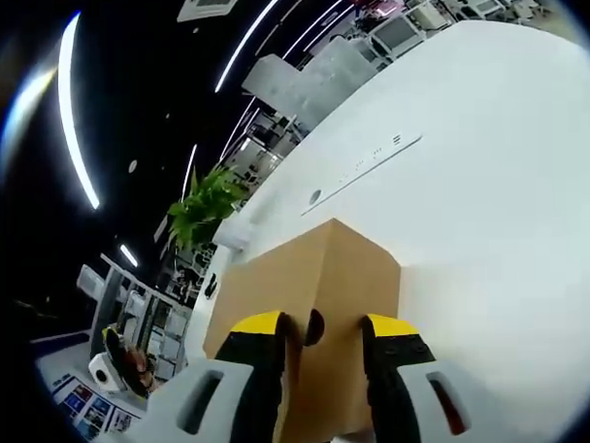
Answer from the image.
range offset the point at <145, 259> behind the box at <320, 268>: 423.2 cm
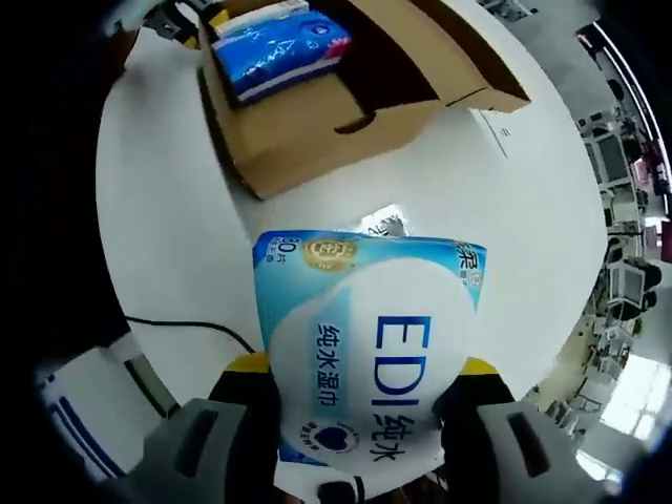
range offset the point at <530, 296> behind the silver sachet at <384, 223>: 5.5 cm
